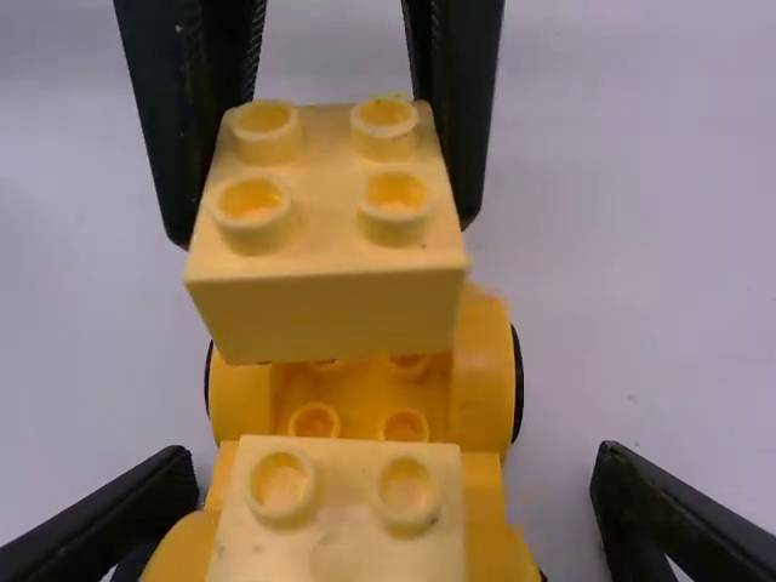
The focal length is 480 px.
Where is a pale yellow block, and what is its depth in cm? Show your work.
Position in the image: (321, 509)
Endpoints: (223, 509), (463, 509)
Span in pixels = 463 - 223 = 240 px
Actual span: about 3.1 cm
Distance = focal length * actual span / span in pixels = 480 * 3.1 / 240 = 6.2 cm
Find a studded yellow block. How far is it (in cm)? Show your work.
Position in the image: (327, 254)
Endpoints: (193, 236), (458, 221)
Span in pixels = sqrt((458 - 193)^2 + (236 - 221)^2) = 265 px
Actual span: about 3.2 cm
Distance = focal length * actual span / span in pixels = 480 * 3.2 / 265 = 5.8 cm
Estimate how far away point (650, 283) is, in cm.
13.8
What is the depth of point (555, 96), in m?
0.204
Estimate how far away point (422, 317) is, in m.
0.061
